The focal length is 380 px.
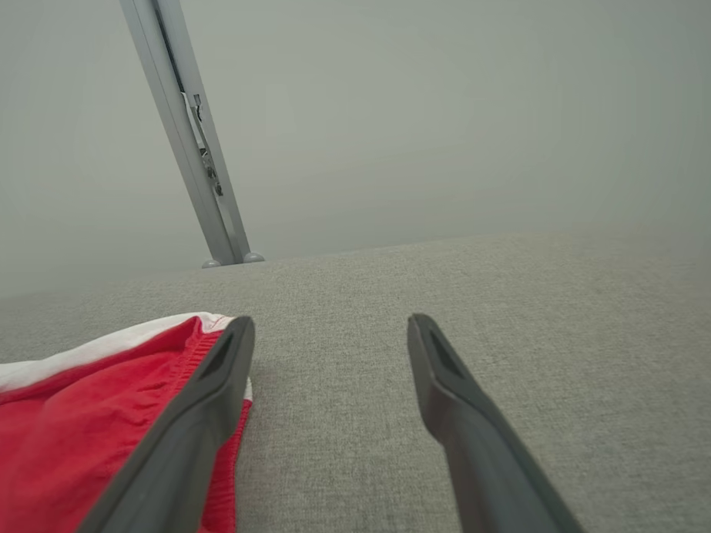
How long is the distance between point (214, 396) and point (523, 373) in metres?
0.177

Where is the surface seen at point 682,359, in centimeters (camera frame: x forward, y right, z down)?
(20.8, 17.5, 5.0)

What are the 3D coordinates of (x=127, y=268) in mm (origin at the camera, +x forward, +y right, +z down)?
(662, -418, 2)

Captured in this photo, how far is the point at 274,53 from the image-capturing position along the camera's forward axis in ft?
1.717

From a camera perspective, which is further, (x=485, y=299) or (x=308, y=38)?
(x=308, y=38)

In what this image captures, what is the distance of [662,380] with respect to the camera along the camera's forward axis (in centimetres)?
19.6

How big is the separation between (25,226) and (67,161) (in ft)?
0.533

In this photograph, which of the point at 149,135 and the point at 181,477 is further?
the point at 149,135

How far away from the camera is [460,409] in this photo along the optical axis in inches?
2.94

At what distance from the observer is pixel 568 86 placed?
0.543 m

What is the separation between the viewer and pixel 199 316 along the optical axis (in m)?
0.191

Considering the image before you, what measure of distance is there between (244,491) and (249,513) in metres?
0.010

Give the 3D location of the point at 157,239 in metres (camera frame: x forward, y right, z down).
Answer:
(0.638, -0.346, -0.049)

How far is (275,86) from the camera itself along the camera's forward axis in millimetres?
543

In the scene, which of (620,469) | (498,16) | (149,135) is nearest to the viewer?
(620,469)

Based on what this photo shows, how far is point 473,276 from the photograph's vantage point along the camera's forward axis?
0.299 metres

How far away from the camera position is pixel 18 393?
182 mm

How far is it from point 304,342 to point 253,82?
1.458ft

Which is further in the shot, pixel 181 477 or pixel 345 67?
pixel 345 67

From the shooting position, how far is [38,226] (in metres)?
0.618

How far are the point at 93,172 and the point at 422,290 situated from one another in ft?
1.894

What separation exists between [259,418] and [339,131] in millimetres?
474

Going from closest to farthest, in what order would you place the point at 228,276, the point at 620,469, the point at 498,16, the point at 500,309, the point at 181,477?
the point at 181,477
the point at 620,469
the point at 500,309
the point at 228,276
the point at 498,16
